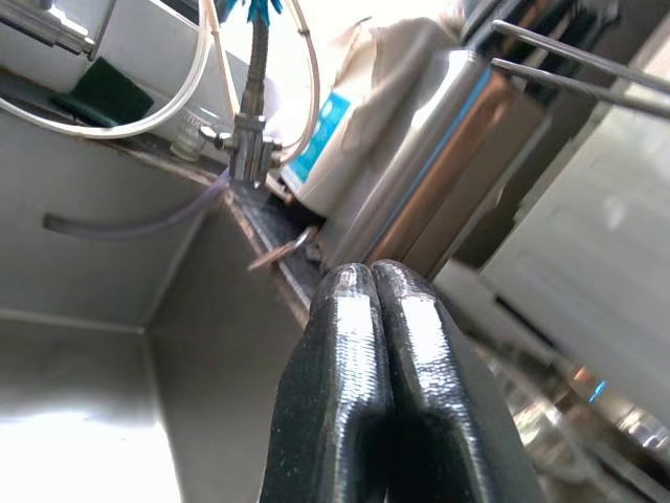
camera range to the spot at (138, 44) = 41.2 centimeters
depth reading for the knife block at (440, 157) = 37.7 centimeters
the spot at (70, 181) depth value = 40.6 centimeters
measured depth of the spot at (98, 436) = 40.8 centimeters
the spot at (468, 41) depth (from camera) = 38.6 centimeters
